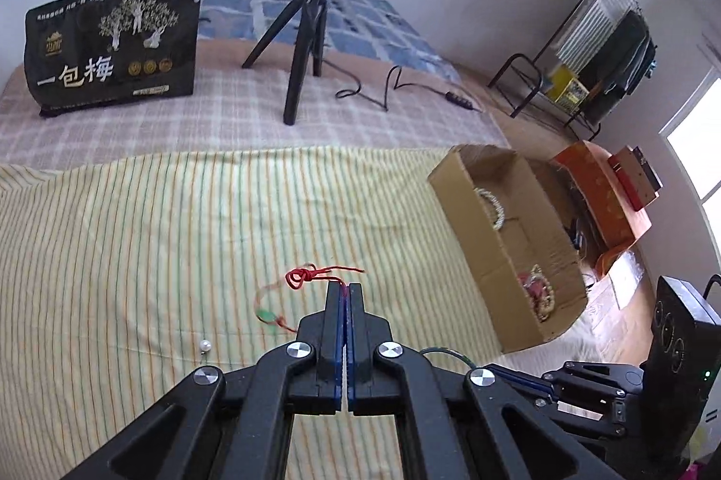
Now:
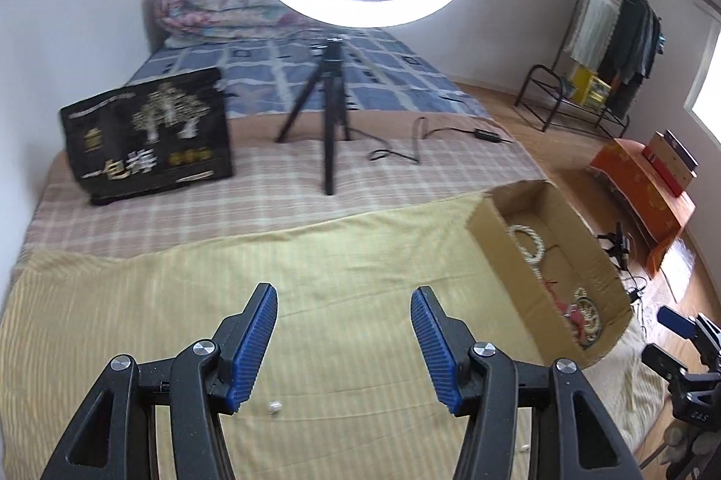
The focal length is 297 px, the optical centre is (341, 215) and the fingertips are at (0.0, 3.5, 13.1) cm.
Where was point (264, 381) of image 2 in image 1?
[196, 315]
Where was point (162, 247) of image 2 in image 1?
[104, 160]
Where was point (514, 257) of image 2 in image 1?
[476, 218]
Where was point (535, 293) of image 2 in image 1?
[494, 258]
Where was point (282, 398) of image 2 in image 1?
[213, 336]
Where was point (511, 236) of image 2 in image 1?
[478, 196]
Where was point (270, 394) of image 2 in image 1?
[201, 332]
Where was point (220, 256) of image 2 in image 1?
[164, 172]
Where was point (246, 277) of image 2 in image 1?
[188, 198]
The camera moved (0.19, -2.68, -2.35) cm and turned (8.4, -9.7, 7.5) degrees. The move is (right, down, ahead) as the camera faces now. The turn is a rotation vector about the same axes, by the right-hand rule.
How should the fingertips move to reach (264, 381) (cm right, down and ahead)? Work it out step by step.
Same point in image 1: (196, 315)
Lens distortion: too large to triangulate
Depth ~ 22.4 cm
Right of the camera ~ -6.8 cm
Down from the camera ~ 14.5 cm
From the fingertips = (right, down, depth) - fingertips = (-6.8, 14.5, 22.4) - (0.0, 3.5, 13.1) = (-6.8, 11.0, 9.3) cm
Would closing now pinch that exact spot? no
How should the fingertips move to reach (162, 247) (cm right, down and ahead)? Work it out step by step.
Same point in image 1: (104, 160)
Lens distortion: too large to triangulate
Depth ~ 29.3 cm
Right of the camera ~ -20.6 cm
Down from the camera ~ 3.6 cm
From the fingertips = (right, down, depth) - fingertips = (-20.6, 3.6, 29.3) - (0.0, 3.5, 13.1) = (-20.6, 0.1, 16.2) cm
Would closing now pinch that exact spot? no
